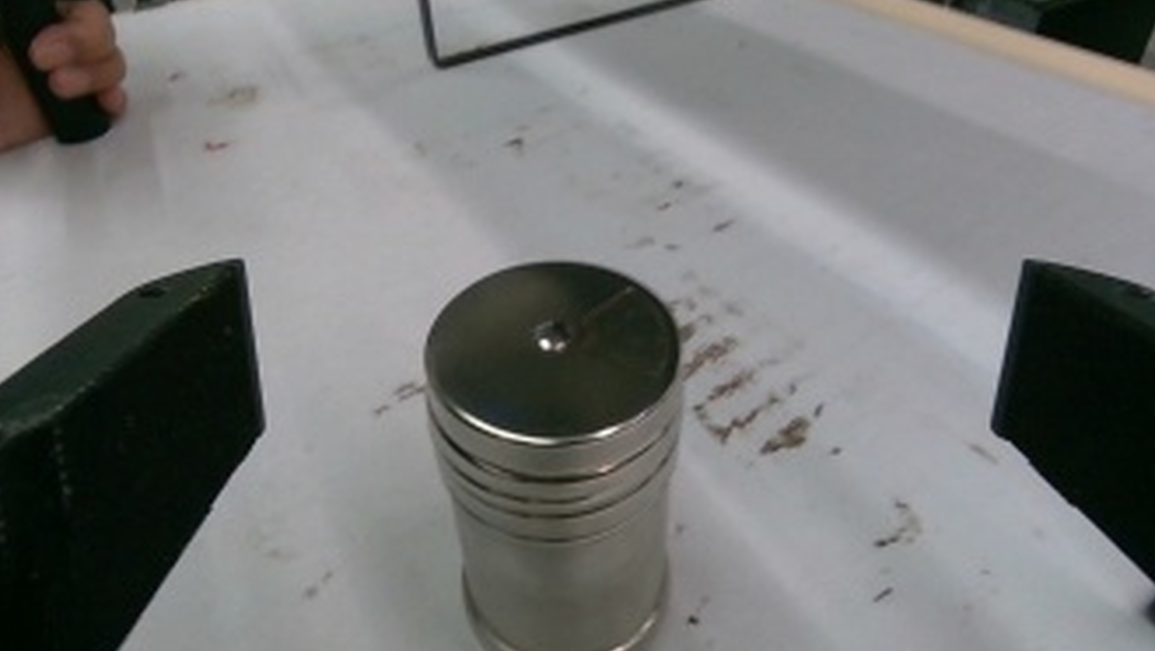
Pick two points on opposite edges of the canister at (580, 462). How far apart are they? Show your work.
Real size ≈ 3.6 cm
Edges: (439, 462), (673, 462)
Apparent size = 673 - 439 = 234 px
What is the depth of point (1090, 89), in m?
0.35
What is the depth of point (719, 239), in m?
0.27
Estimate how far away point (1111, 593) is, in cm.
16.1
